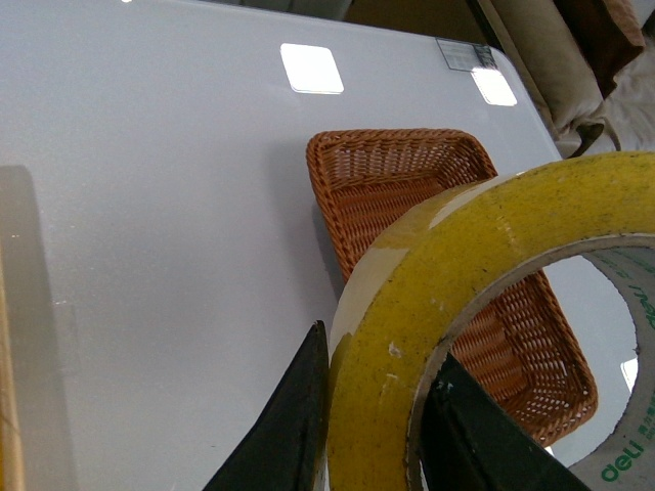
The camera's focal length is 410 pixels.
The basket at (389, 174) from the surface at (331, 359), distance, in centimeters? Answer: 42.5 cm.
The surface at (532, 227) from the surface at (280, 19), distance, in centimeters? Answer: 59.8 cm.
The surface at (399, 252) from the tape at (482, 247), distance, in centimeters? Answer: 1.5 cm.
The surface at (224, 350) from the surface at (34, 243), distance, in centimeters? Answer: 17.6 cm.
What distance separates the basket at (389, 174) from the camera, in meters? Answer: 0.489 m.
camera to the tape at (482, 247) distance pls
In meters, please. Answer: 0.072 m.
